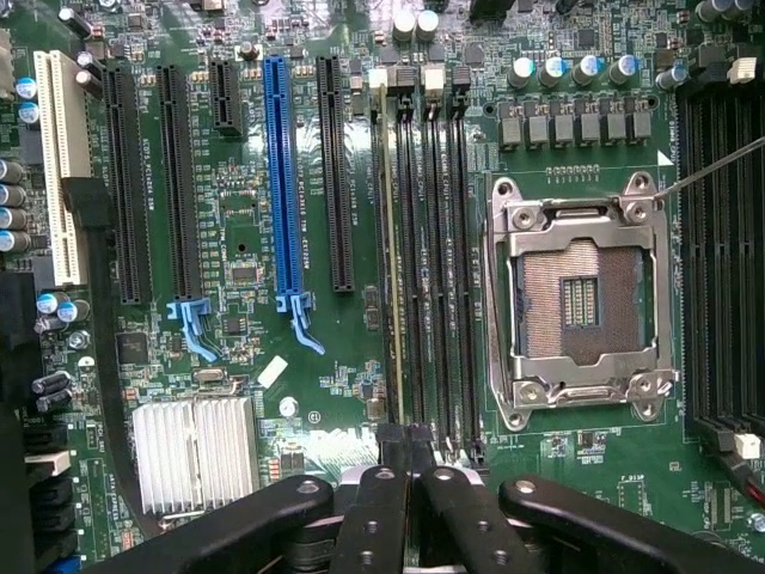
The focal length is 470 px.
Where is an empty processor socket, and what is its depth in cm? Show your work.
Position in the image: (582, 298)
Edges: (572, 199), (585, 405)
Span in pixels = sqrt((585 - 572)^2 + (405 - 199)^2) = 206 px
Actual span ≈ 8.4 cm
Distance = focal length * actual span / span in pixels = 470 * 8.4 / 206 = 19.2 cm
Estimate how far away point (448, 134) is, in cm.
18.8
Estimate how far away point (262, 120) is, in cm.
18.9
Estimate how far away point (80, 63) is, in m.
0.17
